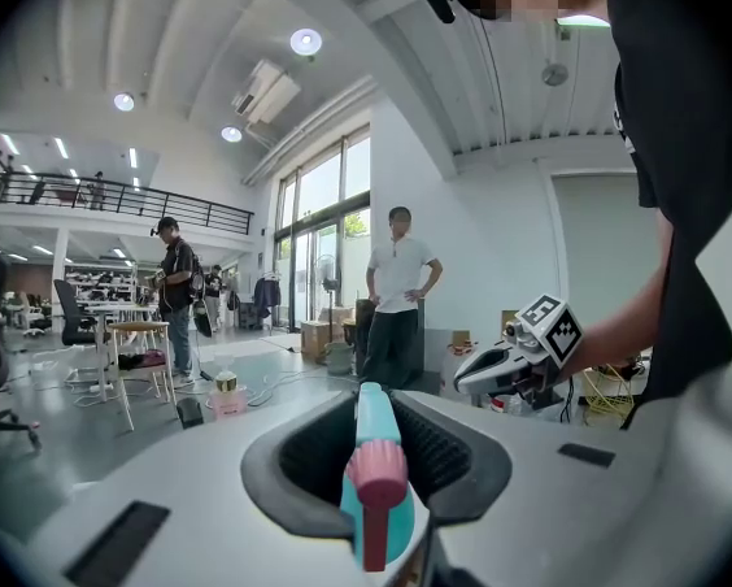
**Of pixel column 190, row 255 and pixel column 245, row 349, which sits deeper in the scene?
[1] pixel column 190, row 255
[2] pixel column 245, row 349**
[2]

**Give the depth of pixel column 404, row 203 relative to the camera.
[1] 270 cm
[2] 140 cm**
[1]

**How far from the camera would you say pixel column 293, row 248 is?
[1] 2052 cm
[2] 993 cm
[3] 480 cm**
[3]

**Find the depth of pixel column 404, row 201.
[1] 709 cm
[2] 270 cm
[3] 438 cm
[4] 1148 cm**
[2]

